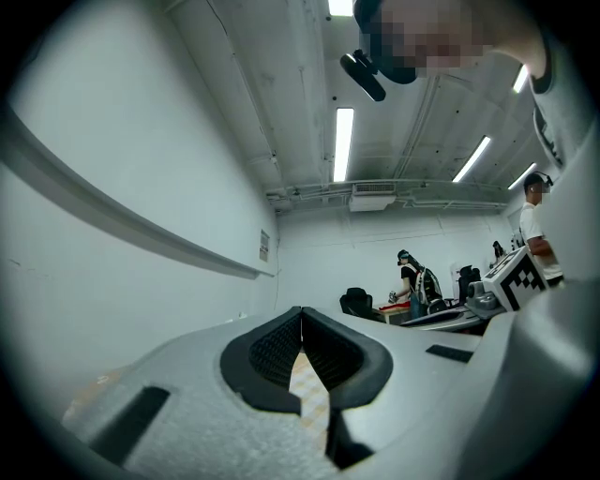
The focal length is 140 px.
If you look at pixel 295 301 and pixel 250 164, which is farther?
pixel 295 301

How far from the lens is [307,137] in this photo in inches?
71.46

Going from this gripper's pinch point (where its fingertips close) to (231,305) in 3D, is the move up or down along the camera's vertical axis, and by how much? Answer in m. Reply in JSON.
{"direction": "down", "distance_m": 0.798}

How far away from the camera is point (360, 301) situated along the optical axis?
77.34 inches

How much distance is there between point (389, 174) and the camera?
2.514 meters

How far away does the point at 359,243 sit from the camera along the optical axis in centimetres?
288.1

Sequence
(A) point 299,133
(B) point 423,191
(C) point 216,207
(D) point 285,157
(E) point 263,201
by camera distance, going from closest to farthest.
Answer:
1. (C) point 216,207
2. (A) point 299,133
3. (D) point 285,157
4. (E) point 263,201
5. (B) point 423,191

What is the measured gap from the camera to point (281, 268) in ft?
9.509

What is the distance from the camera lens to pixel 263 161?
6.523 ft

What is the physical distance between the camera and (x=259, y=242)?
7.392ft

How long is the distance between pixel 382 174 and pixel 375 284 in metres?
2.256

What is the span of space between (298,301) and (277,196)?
2.107 meters

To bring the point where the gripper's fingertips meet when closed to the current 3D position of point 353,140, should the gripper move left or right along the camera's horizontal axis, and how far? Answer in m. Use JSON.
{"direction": "right", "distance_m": 0.844}

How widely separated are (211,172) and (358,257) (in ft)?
9.325

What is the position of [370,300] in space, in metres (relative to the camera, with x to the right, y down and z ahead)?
(1.077, 0.952, 1.913)

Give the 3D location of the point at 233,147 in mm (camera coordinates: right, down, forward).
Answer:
(-861, -1185, 1580)

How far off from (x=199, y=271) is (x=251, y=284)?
105.1cm

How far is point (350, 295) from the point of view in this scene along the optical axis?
1986 millimetres

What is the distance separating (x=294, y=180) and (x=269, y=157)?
0.881m

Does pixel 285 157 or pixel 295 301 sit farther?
pixel 295 301

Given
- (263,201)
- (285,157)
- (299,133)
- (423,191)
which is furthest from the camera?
(423,191)

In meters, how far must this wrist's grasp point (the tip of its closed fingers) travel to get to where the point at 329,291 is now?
2.802

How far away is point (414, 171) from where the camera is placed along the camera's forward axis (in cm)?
248.6

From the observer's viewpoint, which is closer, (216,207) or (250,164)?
(216,207)

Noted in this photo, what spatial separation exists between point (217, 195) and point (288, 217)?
1.998 metres

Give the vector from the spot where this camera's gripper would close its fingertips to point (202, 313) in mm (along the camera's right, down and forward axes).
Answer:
(-964, 699, 1036)

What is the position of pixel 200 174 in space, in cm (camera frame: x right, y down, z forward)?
(-91.9, -58.3, 109.0)
